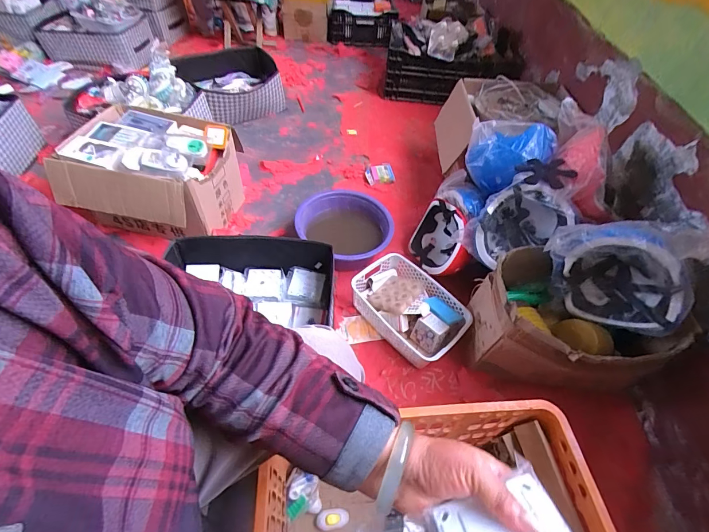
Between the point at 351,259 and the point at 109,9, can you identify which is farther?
the point at 109,9

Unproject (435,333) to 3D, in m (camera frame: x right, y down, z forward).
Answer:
(0.194, 0.163, 0.850)

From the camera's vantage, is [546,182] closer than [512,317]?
No

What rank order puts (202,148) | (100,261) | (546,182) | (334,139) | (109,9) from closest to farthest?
(100,261) → (546,182) → (202,148) → (334,139) → (109,9)

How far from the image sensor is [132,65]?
1.893m

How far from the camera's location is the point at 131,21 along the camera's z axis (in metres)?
1.975

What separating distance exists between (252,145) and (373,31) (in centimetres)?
132.3

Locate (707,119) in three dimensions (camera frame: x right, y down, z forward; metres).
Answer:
(0.724, -0.301, 0.725)

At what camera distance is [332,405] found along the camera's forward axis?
31.1cm

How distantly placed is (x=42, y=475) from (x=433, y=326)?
2.518 feet

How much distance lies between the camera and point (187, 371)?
28.6 cm

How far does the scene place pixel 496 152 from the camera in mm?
902

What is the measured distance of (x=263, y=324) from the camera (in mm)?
345

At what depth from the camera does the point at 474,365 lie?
0.864 m

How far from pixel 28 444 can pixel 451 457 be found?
26.9cm

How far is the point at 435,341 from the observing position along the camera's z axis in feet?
2.829

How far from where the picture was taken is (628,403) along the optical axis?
2.767 feet

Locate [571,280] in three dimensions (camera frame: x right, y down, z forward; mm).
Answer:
(480, 31, 784)

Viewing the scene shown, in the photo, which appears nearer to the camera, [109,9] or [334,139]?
[334,139]

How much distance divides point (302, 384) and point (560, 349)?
1.817ft

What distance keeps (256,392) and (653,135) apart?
1079mm

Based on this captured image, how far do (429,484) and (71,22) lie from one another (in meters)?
2.832

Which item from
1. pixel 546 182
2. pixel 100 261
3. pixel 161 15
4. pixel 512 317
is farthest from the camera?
pixel 161 15
